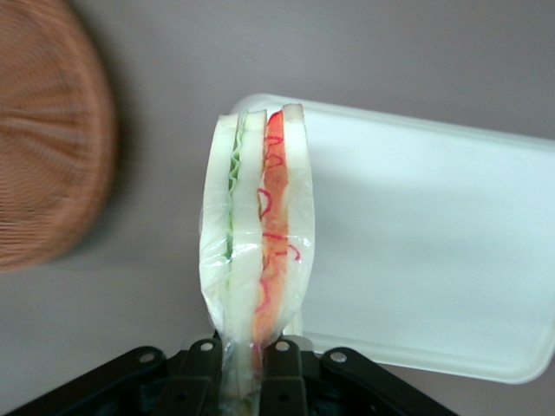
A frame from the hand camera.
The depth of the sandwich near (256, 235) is 13.2 cm.
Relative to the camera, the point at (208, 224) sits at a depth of 13.6 cm.
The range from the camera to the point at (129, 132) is 32.6 cm.
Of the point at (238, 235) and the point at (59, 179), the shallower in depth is the point at (238, 235).
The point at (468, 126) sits 31.3 cm from the camera.
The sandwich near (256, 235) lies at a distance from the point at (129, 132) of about 25.4 cm.
